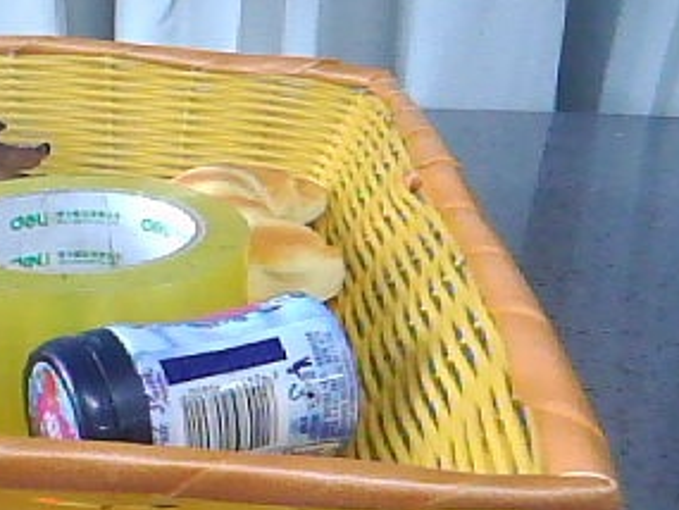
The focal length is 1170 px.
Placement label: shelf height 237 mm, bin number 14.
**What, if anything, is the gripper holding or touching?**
No gripper is clearly visible in the photo, and nothing is seen being held.

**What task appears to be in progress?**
Possibly picking or placing basket items

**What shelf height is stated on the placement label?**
237 mm

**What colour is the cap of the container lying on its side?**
The cap is black on its side, with a red and white design on its top.

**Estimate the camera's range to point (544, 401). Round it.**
~26 centimetres

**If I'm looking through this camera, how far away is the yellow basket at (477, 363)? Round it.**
~30 centimetres

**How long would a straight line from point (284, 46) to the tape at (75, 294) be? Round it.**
~46 centimetres

